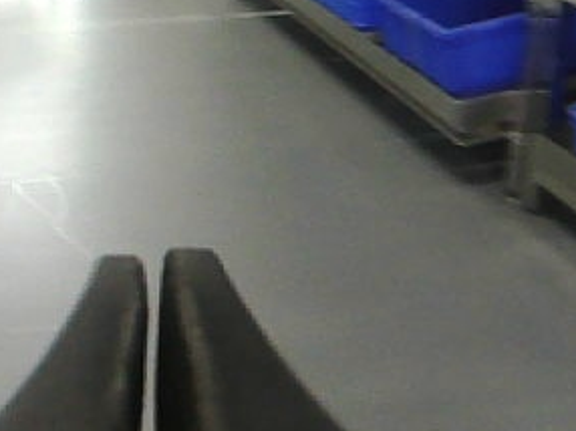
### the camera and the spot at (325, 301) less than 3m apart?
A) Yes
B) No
A) Yes

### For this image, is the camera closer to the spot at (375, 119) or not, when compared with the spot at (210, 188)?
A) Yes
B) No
B) No

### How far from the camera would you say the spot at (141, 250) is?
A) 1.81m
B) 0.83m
A) 1.81m

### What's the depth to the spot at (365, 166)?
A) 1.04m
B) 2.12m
B) 2.12m

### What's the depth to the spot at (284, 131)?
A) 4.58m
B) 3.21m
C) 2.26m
C) 2.26m

